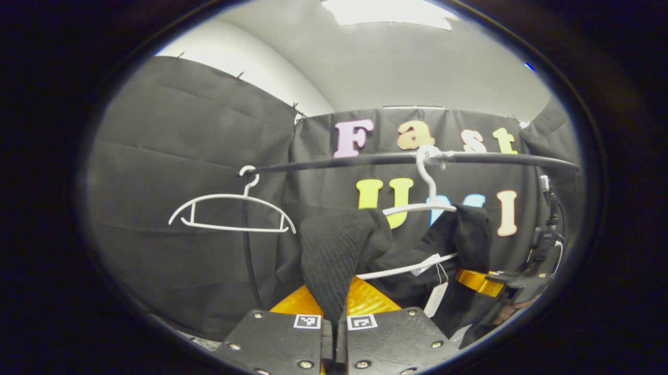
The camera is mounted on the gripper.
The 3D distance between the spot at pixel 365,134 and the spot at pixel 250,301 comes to 151.6 cm.
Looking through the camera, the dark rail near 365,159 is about 25.9 cm away.
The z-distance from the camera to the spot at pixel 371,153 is 102.0 cm.
